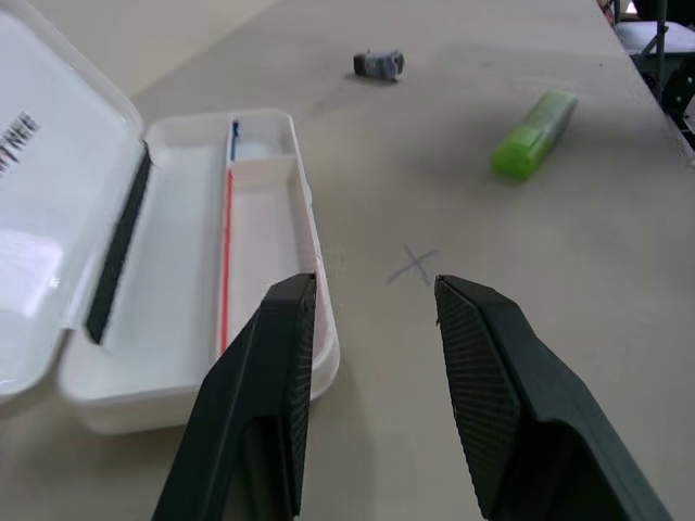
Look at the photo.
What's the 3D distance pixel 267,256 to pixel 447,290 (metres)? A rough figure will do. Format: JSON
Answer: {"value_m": 0.13}
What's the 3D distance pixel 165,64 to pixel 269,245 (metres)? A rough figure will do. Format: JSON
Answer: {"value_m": 0.30}
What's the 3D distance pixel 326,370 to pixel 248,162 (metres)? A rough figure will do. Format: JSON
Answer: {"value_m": 0.14}
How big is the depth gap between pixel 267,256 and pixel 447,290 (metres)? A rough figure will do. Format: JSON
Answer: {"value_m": 0.11}
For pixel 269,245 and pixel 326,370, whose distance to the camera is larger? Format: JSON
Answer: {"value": "pixel 269,245"}
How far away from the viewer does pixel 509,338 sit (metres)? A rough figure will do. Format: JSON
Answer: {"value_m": 0.07}
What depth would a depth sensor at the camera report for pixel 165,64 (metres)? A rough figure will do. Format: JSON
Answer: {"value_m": 0.41}
